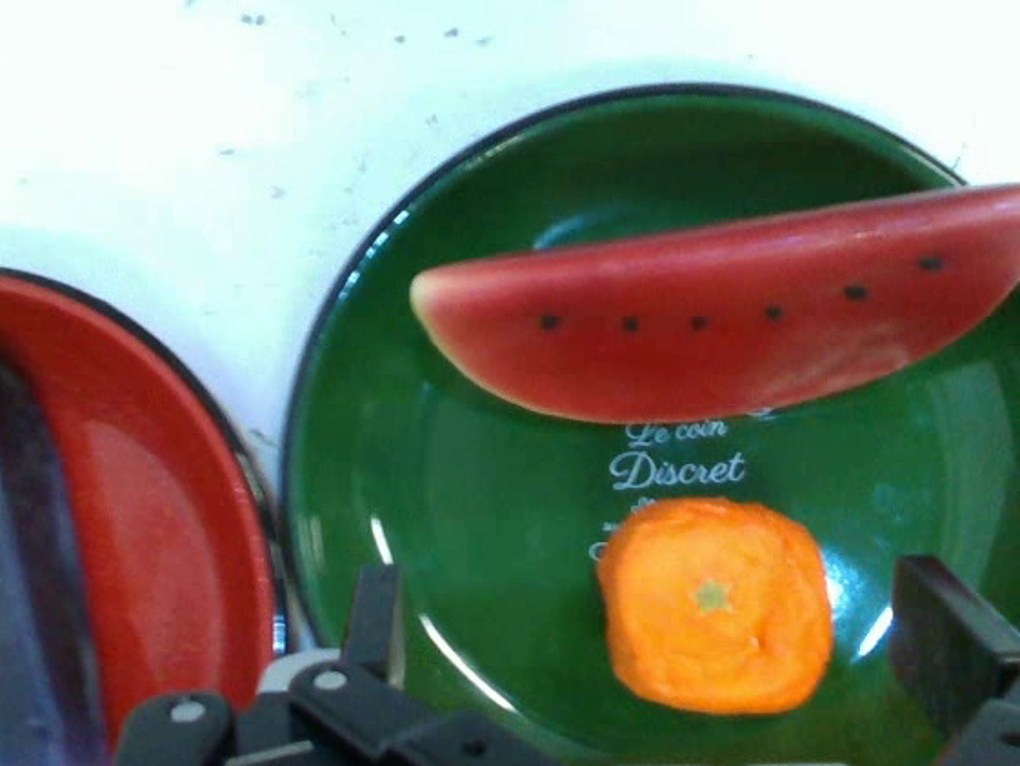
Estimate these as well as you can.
Prompt: Estimate the orange fruit seen at x=711, y=581's real width, not how big it looks in the image. Roughly is fine.
Response: 6cm

Prompt: What's the spatial distance between the watermelon slice seen at x=771, y=312 and the green plate seen at x=493, y=499? Roughly is fine.
Response: 11cm

Prompt: How far away does the watermelon slice seen at x=771, y=312 sit from the point where this was shot? Roughly is fine.
Response: 27cm

